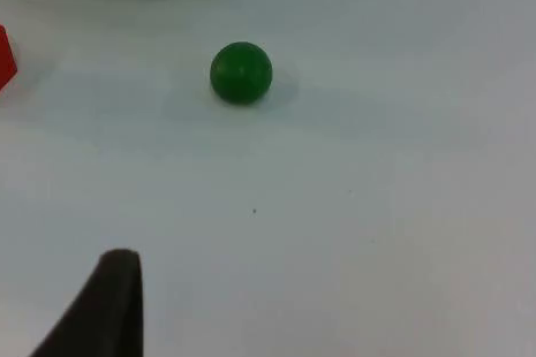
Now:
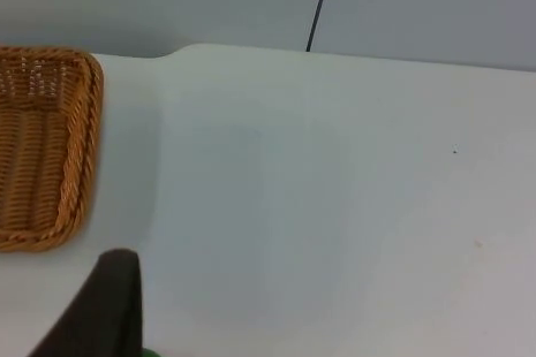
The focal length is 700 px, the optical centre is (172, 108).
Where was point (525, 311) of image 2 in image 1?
out of view
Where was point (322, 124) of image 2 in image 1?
out of view
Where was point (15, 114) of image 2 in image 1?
out of view
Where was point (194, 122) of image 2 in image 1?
out of view
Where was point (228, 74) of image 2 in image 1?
out of view
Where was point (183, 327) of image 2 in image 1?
[282, 46]
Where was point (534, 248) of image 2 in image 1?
out of view
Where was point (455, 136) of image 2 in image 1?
out of view
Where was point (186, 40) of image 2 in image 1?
out of view
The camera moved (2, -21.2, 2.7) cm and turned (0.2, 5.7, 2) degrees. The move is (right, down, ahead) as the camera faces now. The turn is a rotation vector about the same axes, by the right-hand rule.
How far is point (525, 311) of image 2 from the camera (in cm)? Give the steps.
Match in image 1: out of view, so can't triangulate
Depth by eye ≈ 54.0 cm
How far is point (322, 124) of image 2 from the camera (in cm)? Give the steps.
Match in image 1: out of view, so can't triangulate
Depth by eye ≈ 65.5 cm
